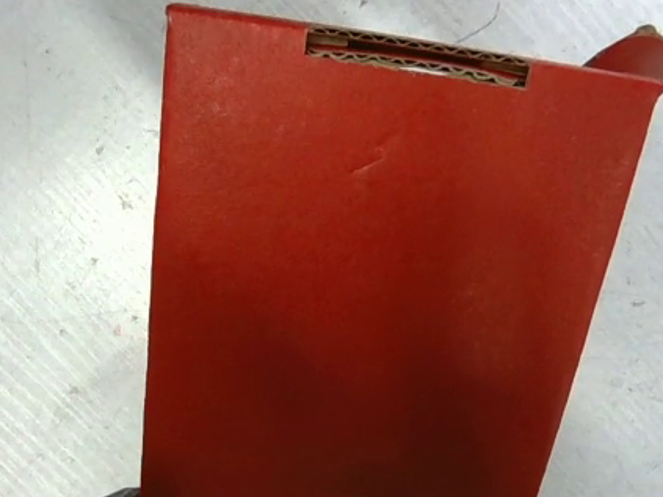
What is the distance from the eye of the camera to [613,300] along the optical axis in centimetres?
19.7

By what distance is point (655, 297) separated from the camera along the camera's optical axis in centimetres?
19.7

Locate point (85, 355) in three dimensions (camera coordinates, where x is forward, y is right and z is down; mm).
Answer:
(202, -82, 35)

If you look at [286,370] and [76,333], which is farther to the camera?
[76,333]

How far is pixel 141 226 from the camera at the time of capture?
0.199m

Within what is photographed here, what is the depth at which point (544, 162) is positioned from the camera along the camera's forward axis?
3.74 inches

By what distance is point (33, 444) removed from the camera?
0.669 feet

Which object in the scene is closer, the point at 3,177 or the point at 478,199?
the point at 478,199

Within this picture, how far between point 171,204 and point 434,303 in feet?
0.148

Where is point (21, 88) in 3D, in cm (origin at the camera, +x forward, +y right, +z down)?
(19.8, -10.0, -5.2)

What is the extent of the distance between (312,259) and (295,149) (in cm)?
1.8

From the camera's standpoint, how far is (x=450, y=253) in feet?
0.322

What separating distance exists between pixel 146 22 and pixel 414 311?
145mm

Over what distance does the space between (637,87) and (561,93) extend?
0.011 meters

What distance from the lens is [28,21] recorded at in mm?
197

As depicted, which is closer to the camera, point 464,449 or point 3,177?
point 464,449

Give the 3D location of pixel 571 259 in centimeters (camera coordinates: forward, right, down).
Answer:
(9.8, 3.8, 0.2)

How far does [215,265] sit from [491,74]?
0.052 m

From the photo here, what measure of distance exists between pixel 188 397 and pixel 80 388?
116mm

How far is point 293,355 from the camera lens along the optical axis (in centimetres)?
10.3

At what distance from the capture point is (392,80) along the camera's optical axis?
0.092 meters
